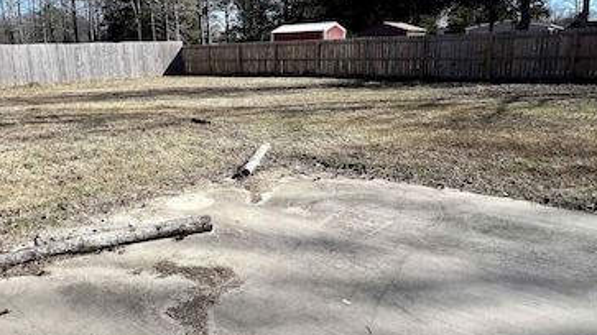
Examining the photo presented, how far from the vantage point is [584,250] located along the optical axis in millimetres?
3067

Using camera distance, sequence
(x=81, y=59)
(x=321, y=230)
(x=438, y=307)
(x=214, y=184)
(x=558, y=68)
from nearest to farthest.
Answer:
(x=438, y=307) < (x=321, y=230) < (x=214, y=184) < (x=558, y=68) < (x=81, y=59)

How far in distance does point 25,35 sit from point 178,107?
1050 inches

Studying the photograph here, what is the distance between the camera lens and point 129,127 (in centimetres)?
695

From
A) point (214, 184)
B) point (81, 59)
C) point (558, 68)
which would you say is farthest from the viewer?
point (81, 59)

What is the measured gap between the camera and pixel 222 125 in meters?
7.18

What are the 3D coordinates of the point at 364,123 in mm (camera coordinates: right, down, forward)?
(964, -688, 7230)

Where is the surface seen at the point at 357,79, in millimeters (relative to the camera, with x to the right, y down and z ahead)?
(1867, -2936, 15397)

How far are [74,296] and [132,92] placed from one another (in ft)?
36.0

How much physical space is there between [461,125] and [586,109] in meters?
2.80

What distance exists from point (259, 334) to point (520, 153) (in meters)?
4.17

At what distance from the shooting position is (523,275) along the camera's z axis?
275 cm

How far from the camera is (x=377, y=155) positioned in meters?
5.32

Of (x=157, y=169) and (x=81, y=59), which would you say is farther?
(x=81, y=59)

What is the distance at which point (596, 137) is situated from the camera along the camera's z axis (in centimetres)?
612

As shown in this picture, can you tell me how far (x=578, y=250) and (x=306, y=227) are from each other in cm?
162

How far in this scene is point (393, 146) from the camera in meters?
5.69

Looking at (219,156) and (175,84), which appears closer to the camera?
(219,156)

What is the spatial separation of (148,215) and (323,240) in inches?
52.3

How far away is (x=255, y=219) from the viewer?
3487mm

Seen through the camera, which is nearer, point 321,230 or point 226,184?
point 321,230

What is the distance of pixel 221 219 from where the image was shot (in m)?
3.46

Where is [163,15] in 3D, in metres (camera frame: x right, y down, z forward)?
(-6.66, -7.49, 21.40)
